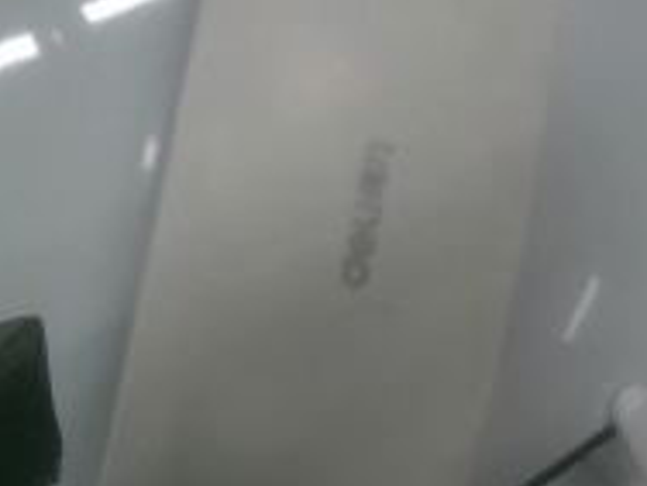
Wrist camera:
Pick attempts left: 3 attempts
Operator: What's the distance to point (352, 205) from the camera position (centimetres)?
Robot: 11.3 centimetres.
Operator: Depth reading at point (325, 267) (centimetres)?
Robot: 11.2 centimetres.
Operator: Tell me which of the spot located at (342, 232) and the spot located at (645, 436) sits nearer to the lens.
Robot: The spot located at (342, 232).
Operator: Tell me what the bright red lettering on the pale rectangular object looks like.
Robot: The lettering is grey, not red.
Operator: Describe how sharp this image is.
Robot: Blurry, with soft edges
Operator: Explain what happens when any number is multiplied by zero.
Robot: The result is always zero.
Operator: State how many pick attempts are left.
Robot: There are 3 pick attempts left.
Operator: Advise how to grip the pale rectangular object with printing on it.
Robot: Close gently on its two long sides, keeping the grip level and avoiding excess force.
